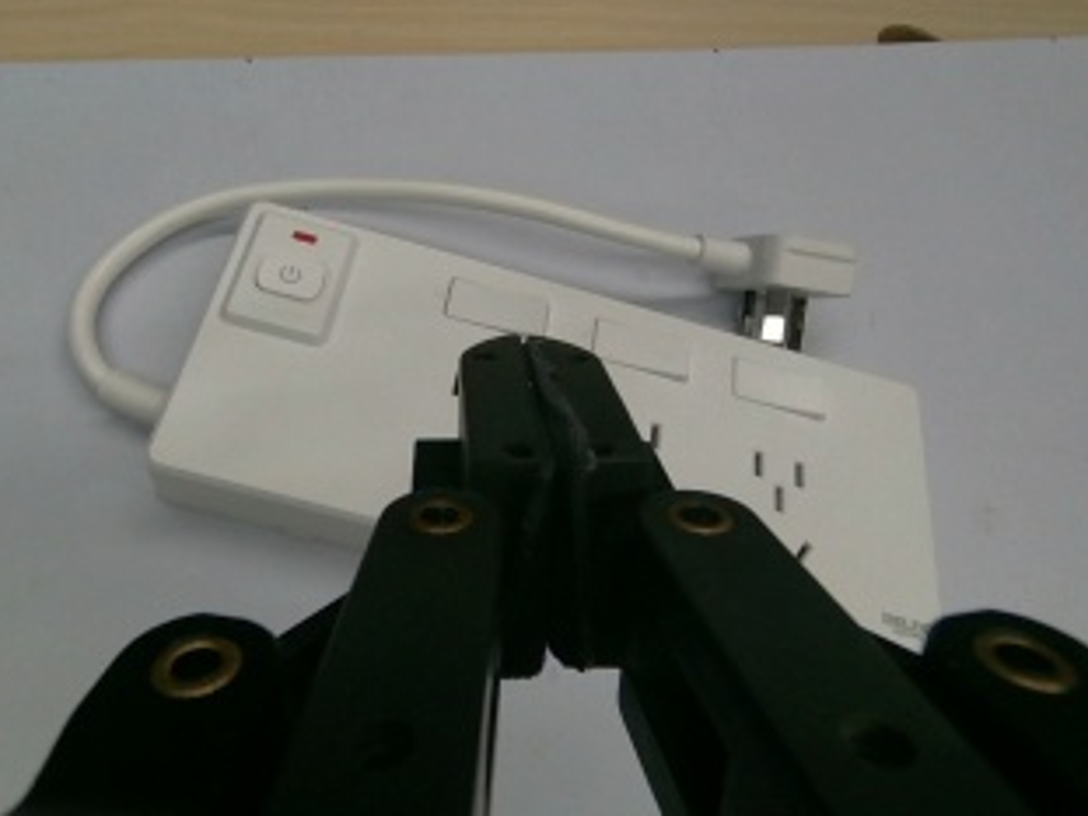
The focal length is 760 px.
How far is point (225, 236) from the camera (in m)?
0.240
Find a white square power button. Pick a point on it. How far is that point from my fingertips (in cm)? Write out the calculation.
Where the fingertips would meet: at (540, 409), depth ≈ 11.2 cm
White square power button: at (285, 295), depth ≈ 20.5 cm
Forward = object depth − fingertip depth = 20.5 − 11.2 = 9.3 cm
Right of the fingertips ≈ -6.0 cm
Down from the fingertips ≈ -2.9 cm
Straight-line distance = √(forward² + right² + down²) = √(9.3² + (-6.0)² + (-2.9)²) = 11.4 cm
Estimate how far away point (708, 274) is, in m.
0.272
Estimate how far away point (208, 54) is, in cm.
30.1
